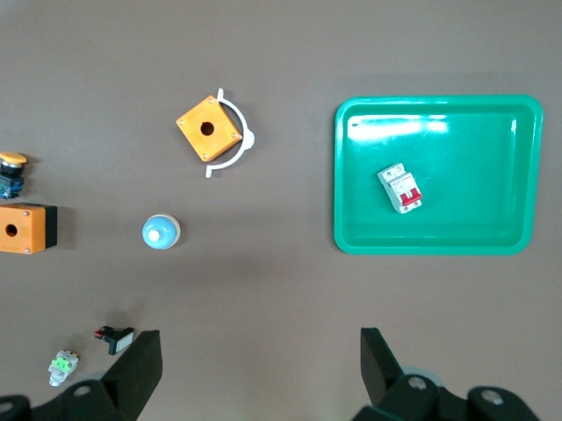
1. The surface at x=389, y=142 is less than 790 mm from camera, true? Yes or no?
Yes
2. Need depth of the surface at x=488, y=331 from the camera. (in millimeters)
621
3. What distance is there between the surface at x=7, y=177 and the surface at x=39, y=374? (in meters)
0.398
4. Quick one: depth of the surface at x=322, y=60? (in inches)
22.4
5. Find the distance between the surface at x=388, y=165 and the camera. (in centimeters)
58.8
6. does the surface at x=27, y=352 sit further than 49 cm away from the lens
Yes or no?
Yes
